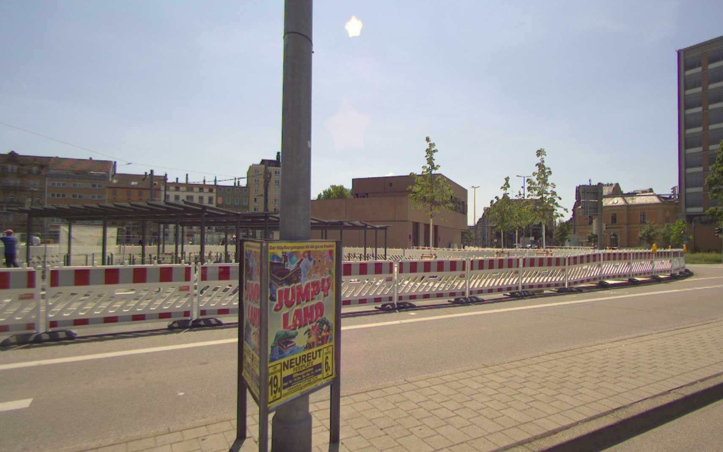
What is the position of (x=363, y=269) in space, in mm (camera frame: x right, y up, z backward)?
(43, -920, -9164)

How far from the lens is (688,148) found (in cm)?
7865

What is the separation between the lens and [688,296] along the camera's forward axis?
35.0 ft

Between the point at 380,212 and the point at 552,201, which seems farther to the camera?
the point at 380,212

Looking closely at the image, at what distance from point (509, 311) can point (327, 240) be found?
271 inches

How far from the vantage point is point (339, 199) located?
3229cm

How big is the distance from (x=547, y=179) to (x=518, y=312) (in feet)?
45.2

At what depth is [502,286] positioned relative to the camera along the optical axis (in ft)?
37.7

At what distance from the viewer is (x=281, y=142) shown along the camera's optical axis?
248 cm

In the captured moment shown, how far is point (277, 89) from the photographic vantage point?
2.52 meters

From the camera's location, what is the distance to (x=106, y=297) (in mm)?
11395

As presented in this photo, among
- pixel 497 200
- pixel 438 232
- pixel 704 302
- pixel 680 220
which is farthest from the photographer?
pixel 680 220

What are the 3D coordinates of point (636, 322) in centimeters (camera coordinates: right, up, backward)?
(472, -158, -710)

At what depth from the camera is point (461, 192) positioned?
47962 millimetres

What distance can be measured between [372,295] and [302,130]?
7100 millimetres

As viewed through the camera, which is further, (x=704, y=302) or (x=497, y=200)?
(x=497, y=200)

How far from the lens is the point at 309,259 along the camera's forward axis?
98.4 inches

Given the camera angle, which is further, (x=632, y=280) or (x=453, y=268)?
(x=632, y=280)

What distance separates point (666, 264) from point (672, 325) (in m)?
14.5

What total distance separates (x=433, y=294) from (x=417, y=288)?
2.22 m

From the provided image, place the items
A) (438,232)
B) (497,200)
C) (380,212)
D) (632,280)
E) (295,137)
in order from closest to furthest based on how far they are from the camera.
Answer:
(295,137) < (632,280) < (497,200) < (380,212) < (438,232)

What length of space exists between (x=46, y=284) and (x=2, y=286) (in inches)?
20.0

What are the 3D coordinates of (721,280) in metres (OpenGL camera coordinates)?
(13.26, -1.92, -15.20)
